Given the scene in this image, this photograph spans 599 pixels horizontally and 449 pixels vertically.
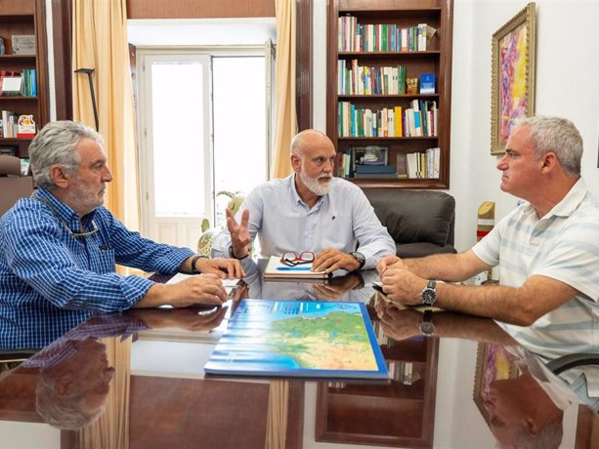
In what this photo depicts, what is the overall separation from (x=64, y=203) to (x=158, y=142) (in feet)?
15.3

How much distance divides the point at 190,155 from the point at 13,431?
555 cm

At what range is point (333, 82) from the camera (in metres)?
4.66

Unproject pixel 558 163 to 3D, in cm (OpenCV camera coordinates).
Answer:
(74, -18, 156)

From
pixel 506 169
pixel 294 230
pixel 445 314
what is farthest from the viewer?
pixel 294 230

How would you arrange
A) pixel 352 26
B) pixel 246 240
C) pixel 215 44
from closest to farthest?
pixel 246 240 → pixel 352 26 → pixel 215 44

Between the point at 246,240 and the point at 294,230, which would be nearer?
the point at 246,240

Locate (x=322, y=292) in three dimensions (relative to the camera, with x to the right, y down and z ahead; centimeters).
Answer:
(7, 19, 155)

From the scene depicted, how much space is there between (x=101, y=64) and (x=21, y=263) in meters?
4.11

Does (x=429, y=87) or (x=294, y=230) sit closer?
(x=294, y=230)

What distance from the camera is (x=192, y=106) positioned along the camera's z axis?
19.7 feet

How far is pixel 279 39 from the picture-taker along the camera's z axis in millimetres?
4693

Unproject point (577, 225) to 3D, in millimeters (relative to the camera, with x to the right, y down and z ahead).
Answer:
(719, 4, 1407)

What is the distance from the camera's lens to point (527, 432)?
0.70m

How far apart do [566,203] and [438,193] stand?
2.75m

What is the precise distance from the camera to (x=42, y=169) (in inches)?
63.3

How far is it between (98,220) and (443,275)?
1.18 metres

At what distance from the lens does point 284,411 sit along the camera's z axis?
2.52 feet

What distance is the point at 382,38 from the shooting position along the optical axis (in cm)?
461

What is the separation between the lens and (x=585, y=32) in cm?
254

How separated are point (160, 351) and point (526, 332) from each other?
1.02 m

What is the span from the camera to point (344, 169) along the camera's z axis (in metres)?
4.77

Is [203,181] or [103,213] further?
[203,181]
